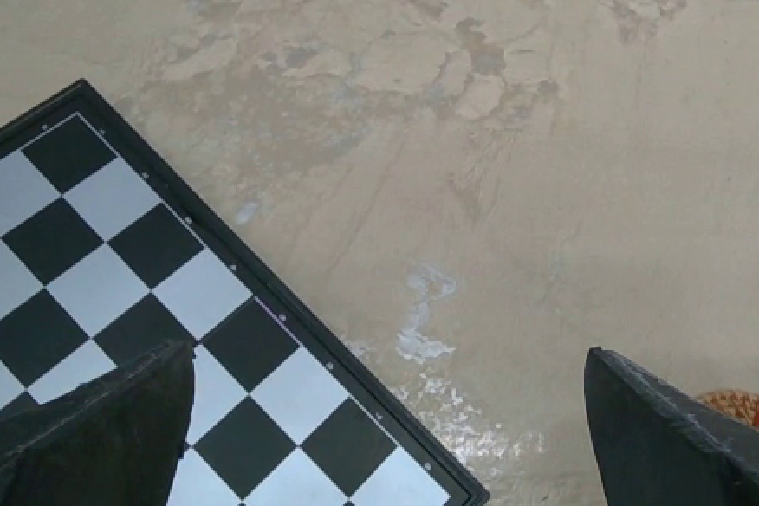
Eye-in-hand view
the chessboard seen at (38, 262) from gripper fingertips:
26.2 centimeters
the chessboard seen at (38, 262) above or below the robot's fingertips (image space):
above
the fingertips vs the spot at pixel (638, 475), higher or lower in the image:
higher
